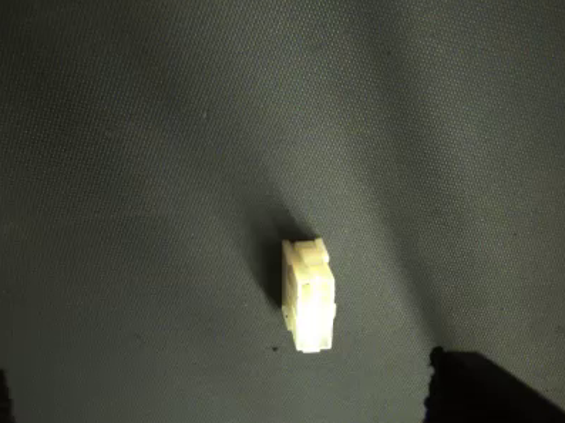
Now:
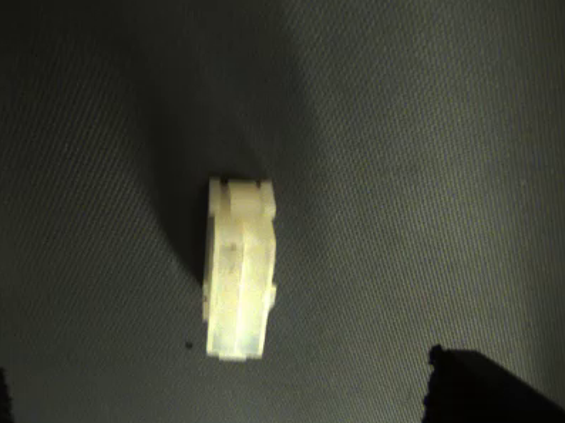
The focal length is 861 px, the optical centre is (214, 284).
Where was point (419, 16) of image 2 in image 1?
[449, 196]
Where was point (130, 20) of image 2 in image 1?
[269, 225]
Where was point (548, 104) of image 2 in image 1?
[544, 234]
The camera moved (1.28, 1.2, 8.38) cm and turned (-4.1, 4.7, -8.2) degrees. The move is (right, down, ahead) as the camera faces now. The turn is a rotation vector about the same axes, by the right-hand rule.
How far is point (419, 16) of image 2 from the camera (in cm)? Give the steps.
Same point in image 1: (449, 196)
Lens distortion: small
With the camera's turn undone = (449, 196) rotated by (4.1, -4.7, 8.2) degrees = (391, 165)
Disparity in y = 165 - 16 = 149 px
Pixels from centre = 165 - 284 = -119 px
Depth = (focal length × move down - pixels from centre × move ahead) / disparity = (861 × 1.2 - (-119) × 8.38) / 149 = (1033.2 - (-997.22)) / 149 = 2030.42 / 149 = 13.6 cm
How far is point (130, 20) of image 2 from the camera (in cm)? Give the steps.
Same point in image 1: (269, 225)
Lens distortion: small
With the camera's turn undone = (269, 225) rotated by (4.1, -4.7, 8.2) degrees = (211, 167)
Disparity in y = 167 - 20 = 147 px
Pixels from centre = 167 - 284 = -117 px
Depth = (focal length × move down - pixels from centre × move ahead) / disparity = (861 × 1.2 - (-117) × 8.38) / 147 = (1033.2 - (-980.46)) / 147 = 2013.66 / 147 = 13.7 cm
